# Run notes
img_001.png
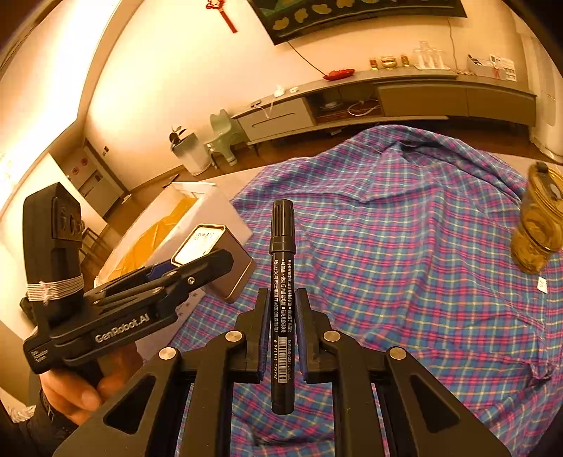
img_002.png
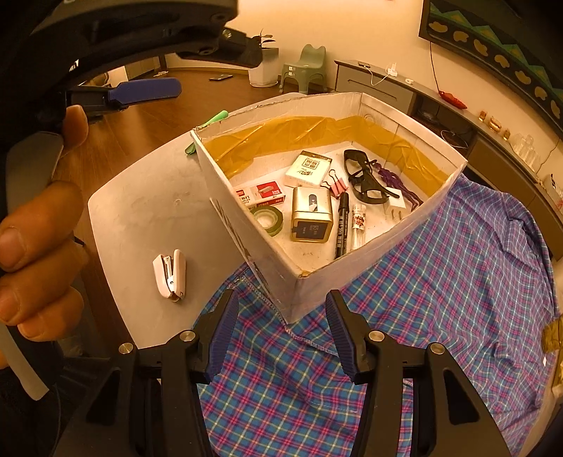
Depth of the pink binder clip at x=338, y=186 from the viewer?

around 12.5 in

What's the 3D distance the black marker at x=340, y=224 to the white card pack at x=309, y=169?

around 4.1 in

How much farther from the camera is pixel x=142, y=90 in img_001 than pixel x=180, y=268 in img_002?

63.3 in

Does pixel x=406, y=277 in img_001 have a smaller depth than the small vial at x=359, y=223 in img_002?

yes

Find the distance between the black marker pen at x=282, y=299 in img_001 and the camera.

around 4.4 in

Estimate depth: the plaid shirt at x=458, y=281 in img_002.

around 9.4 in

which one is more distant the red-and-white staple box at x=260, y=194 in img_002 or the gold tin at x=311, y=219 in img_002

the red-and-white staple box

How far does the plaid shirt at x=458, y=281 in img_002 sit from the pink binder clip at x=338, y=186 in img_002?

around 9.5 in

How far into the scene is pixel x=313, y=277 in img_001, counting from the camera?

around 10.3 in

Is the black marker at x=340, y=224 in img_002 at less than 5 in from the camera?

no

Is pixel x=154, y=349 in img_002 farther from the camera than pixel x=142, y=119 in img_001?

no

